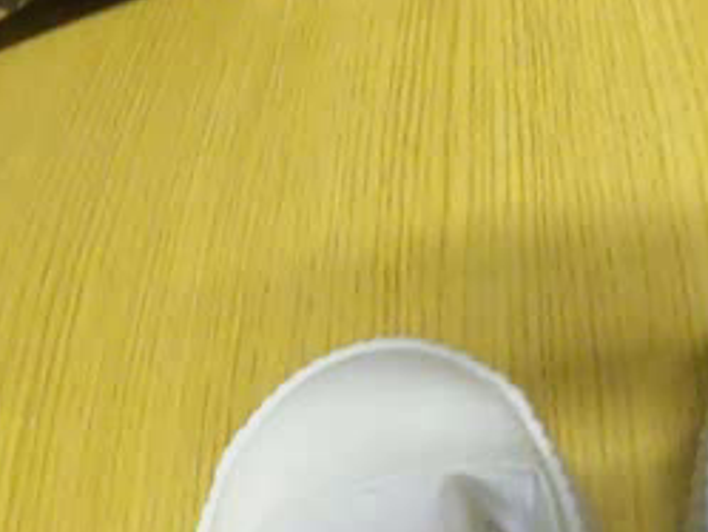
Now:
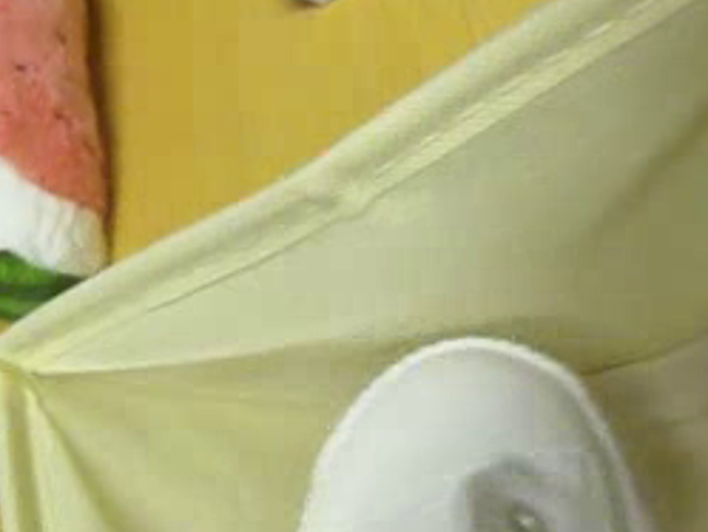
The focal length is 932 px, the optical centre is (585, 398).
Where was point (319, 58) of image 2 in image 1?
out of view
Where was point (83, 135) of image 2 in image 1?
out of view
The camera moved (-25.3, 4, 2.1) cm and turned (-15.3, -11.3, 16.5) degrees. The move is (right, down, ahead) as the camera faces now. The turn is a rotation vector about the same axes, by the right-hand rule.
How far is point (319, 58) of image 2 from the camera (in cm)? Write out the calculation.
In image 1: out of view, so can't triangulate
Depth ≈ 36.9 cm
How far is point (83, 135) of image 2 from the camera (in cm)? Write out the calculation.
In image 1: out of view, so can't triangulate
Depth ≈ 38.7 cm
